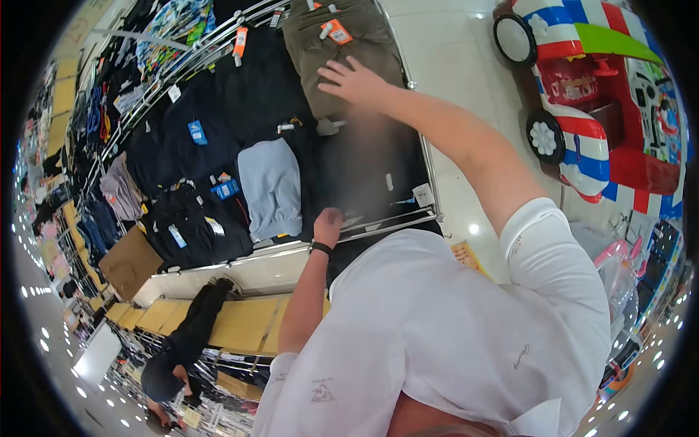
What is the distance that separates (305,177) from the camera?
0.597 metres

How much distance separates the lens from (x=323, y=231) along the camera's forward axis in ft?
1.844

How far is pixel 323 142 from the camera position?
2.051 ft

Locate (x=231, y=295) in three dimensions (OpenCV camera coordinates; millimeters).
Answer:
(-1479, 969, 2191)

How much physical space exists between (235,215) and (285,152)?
30.8 cm

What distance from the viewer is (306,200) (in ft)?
2.063

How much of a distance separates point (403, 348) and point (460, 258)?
1356mm

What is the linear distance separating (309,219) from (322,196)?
0.265ft

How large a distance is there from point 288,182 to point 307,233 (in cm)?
17.0

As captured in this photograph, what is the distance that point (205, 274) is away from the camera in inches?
76.60

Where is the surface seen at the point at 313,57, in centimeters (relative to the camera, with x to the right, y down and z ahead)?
(-10.3, -35.9, 41.9)

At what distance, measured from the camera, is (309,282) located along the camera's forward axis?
47.5 cm

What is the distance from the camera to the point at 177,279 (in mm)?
2098

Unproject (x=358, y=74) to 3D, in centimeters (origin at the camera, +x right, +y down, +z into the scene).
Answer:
(0.2, -29.9, 42.0)

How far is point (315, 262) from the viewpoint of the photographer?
0.497 metres

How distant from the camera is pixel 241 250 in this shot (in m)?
0.702
